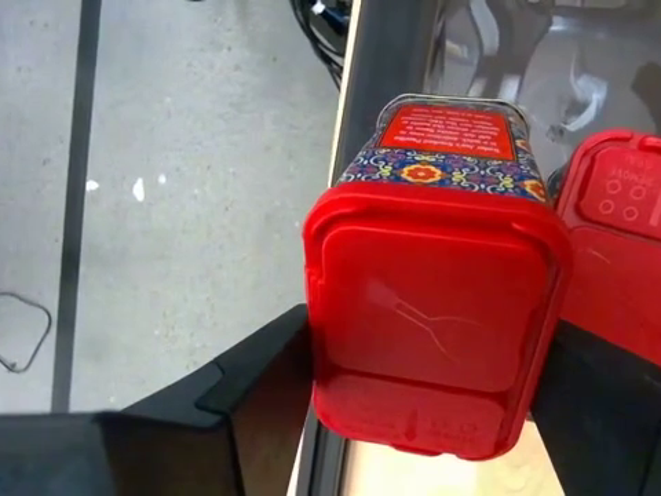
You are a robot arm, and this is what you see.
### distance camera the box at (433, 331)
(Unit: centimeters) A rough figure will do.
Roughly 8 centimeters.

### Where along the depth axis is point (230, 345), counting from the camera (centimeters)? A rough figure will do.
I'd say 124 centimeters.

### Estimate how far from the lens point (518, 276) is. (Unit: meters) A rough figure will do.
Somewhere near 0.07 meters.

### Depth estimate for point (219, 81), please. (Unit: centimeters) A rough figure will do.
Approximately 121 centimeters.

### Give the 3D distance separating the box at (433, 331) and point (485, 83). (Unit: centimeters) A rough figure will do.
Straight line: 16 centimeters.

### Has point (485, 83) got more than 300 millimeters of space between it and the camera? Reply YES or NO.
NO

